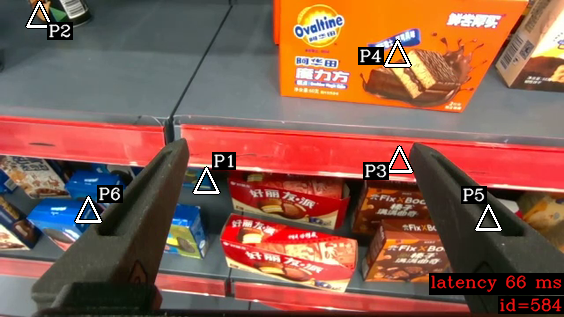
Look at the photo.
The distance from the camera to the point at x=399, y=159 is 0.253 meters.
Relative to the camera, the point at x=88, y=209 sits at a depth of 0.535 meters.
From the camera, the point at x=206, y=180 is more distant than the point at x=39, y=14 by 0.298 meters.
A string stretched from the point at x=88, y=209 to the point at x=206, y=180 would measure 0.238 meters.
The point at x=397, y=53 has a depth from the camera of 0.230 meters.
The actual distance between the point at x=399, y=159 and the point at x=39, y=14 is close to 0.484 meters.
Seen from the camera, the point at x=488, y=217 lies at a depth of 0.084 meters.
